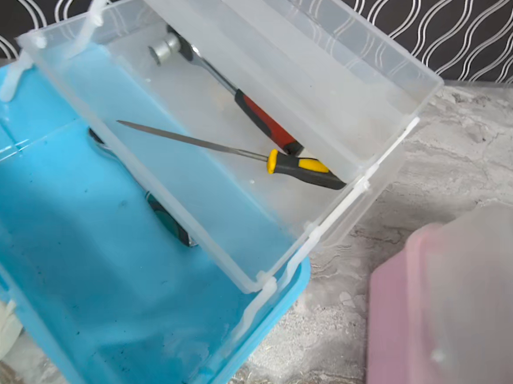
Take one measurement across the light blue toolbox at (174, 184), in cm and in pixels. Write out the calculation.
Physical size ≈ 26.8 cm
Opposite edges: (18, 59), (304, 288)
Size in the image = √((304 − 18)² + (288 − 59)²) = 366 px
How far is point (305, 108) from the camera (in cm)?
19.8
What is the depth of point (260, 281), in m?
0.177
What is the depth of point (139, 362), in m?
0.229
